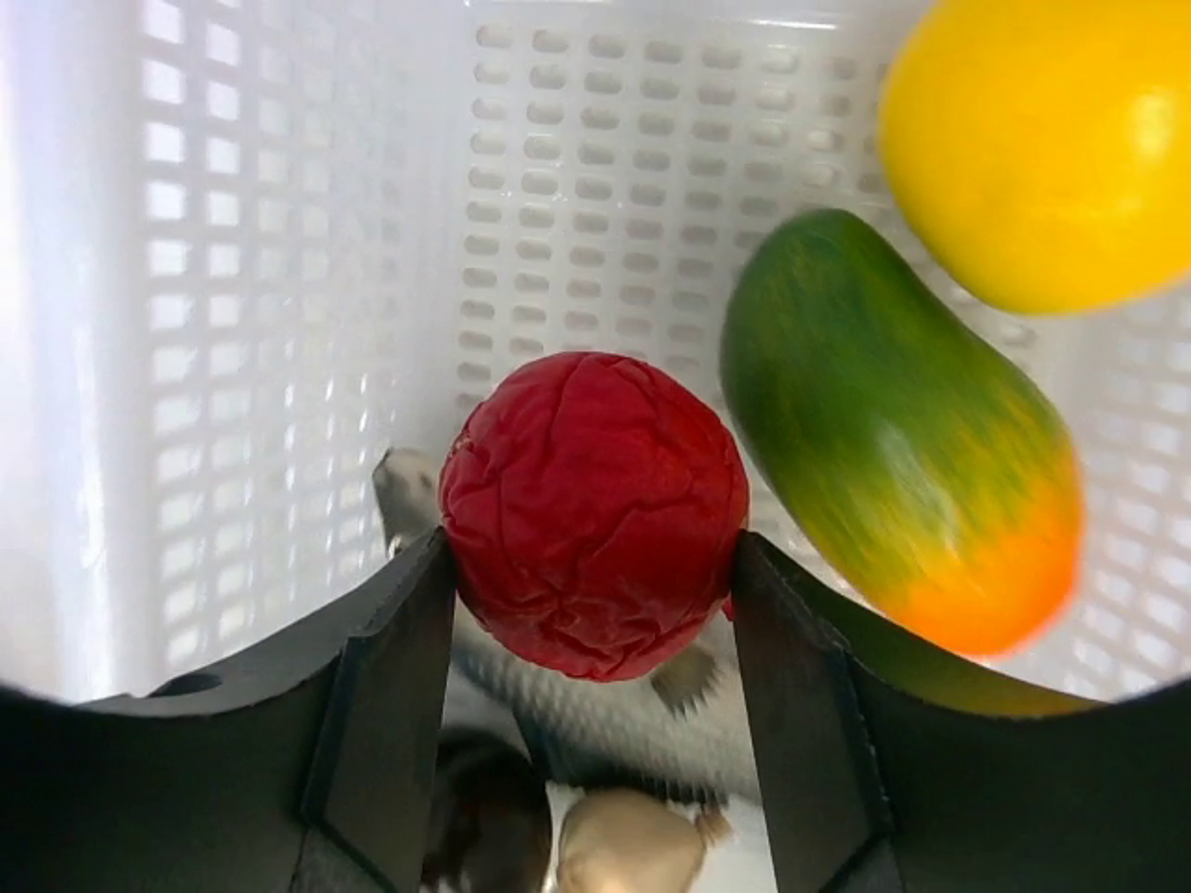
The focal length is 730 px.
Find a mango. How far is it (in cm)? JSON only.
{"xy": [896, 447], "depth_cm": 16.2}
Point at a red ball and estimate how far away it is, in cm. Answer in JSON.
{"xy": [592, 512], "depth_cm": 12.3}
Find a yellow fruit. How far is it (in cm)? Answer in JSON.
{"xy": [1043, 142], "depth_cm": 13.3}
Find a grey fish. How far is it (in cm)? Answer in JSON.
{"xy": [557, 696], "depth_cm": 20.4}
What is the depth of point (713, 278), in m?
0.21
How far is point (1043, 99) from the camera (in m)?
0.13
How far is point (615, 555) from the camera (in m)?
0.12
